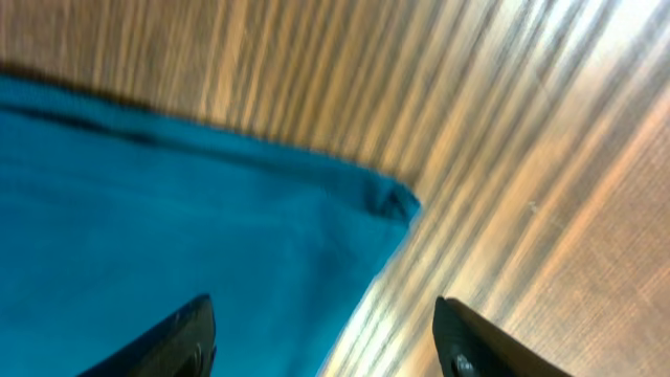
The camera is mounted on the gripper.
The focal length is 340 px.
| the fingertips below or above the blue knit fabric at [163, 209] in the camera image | below |
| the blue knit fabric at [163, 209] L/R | left |
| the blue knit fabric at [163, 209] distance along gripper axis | 0.037 m |
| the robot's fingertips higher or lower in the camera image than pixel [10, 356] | higher |
